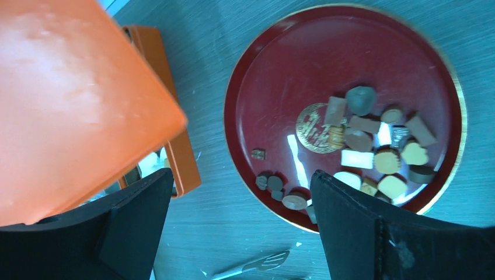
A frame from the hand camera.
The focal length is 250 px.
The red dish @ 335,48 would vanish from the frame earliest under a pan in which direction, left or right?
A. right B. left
B.
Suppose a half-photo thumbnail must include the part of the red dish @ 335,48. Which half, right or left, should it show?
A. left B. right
B.
